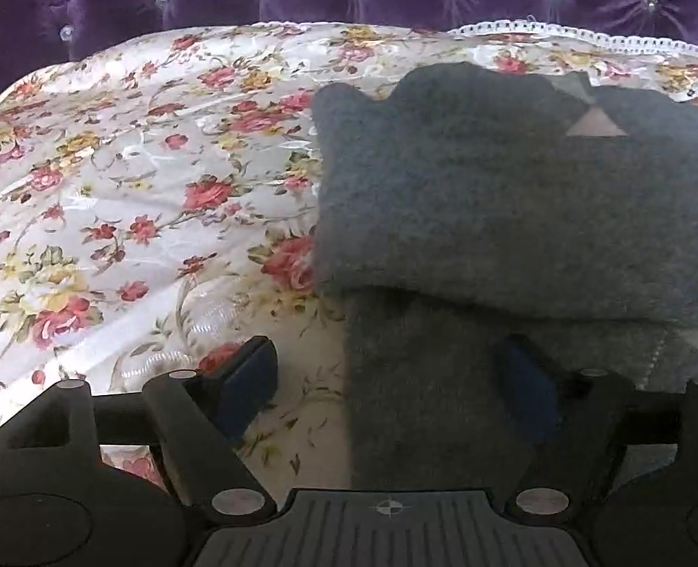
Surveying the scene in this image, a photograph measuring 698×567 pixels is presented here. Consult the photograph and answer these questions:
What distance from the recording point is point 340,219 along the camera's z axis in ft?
0.573

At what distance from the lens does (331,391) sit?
14.1cm

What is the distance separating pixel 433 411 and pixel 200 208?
13.2cm

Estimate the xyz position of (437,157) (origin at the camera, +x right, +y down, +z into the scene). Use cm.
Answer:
(3.7, -5.2, 20.7)

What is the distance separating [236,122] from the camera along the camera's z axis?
0.268m

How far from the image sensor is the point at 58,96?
34.8 centimetres

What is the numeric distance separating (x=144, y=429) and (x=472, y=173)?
15.6 cm

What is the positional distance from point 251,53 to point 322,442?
0.940 feet

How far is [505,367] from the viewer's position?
0.423 feet

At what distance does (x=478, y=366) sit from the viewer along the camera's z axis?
13.5cm

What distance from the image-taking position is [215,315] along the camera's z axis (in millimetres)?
163

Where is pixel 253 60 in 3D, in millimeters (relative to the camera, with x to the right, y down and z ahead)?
(-68, -151, 325)

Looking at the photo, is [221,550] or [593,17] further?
[593,17]

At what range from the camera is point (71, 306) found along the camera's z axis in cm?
16.3

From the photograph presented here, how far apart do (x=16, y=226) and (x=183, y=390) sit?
166 millimetres

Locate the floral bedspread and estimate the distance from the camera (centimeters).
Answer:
[50, 221], 20.1 centimeters

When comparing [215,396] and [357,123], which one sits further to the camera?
[357,123]

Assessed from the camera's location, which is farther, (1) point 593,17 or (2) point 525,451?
(1) point 593,17
